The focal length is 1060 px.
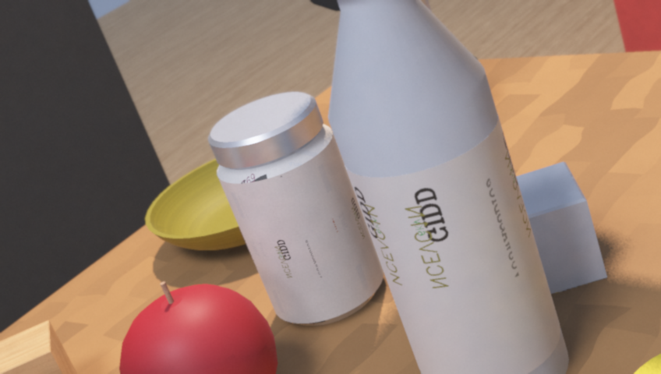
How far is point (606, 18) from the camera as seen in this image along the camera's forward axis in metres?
3.200

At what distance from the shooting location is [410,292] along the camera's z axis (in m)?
0.414

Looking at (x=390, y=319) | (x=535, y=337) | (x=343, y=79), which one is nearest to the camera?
(x=343, y=79)

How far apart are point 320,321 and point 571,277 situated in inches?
4.93

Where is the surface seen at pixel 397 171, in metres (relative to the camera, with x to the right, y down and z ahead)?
(0.024, -0.006, 0.384)

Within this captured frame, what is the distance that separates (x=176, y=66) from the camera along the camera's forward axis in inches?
171.63

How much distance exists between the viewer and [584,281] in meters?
0.489

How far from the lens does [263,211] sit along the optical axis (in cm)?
50.4

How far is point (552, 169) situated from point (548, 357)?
0.368 feet

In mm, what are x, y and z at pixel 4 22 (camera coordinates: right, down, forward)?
(-317, -160, 1031)

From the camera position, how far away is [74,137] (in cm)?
109.4

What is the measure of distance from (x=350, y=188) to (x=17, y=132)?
0.613 meters

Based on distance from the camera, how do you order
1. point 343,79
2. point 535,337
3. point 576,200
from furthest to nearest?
point 576,200, point 535,337, point 343,79

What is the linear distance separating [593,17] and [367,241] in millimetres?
2873

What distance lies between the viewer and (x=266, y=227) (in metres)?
0.509

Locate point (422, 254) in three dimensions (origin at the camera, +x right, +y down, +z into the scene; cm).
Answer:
(3.4, 2.5, 39.9)

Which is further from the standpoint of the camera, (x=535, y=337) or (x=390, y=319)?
(x=390, y=319)

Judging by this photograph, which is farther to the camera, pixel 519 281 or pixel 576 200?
pixel 576 200

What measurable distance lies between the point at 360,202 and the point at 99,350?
245mm

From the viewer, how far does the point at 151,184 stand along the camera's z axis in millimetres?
1168

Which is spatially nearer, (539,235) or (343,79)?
(343,79)

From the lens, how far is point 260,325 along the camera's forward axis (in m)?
0.470

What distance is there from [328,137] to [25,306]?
64.3 centimetres
